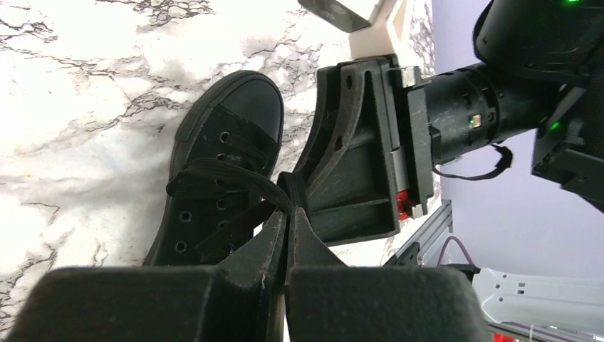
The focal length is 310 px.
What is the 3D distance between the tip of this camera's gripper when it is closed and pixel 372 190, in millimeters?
61

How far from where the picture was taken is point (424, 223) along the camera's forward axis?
2.190 feet

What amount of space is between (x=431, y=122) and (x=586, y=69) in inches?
3.24

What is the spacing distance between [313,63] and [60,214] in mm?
286

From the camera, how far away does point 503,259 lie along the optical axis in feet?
2.40

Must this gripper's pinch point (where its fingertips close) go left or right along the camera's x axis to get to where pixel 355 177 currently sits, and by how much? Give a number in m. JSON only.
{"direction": "right", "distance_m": 0.037}

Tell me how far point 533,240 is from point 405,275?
82.4 centimetres

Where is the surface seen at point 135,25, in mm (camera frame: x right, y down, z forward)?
(-121, -106, 217)

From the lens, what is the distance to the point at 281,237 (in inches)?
4.07

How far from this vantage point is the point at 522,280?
0.41 meters

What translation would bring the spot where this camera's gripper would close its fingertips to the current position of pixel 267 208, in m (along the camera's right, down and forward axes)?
(-0.013, -0.001, 0.015)

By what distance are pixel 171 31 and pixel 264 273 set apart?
0.23 metres

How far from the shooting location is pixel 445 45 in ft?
2.19

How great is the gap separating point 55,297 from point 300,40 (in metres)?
0.36

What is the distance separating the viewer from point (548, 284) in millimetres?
387

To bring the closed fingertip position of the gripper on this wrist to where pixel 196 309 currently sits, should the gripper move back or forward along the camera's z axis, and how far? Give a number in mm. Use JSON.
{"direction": "back", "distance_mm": 118}

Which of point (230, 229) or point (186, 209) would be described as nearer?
point (230, 229)

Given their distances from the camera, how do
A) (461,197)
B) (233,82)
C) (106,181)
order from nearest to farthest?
(106,181) < (233,82) < (461,197)

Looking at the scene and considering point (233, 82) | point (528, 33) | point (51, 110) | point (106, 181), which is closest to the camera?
point (528, 33)

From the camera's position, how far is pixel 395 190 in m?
0.18

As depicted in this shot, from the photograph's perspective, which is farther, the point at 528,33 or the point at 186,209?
the point at 186,209

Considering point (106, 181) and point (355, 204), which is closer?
point (355, 204)

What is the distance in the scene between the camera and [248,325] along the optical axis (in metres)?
0.05

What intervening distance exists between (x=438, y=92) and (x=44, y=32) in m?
0.24

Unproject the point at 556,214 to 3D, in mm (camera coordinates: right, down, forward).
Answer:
(523, 82, 635)

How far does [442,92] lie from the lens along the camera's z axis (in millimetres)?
182

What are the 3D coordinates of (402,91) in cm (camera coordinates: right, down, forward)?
(5.1, -4.3, 16.1)
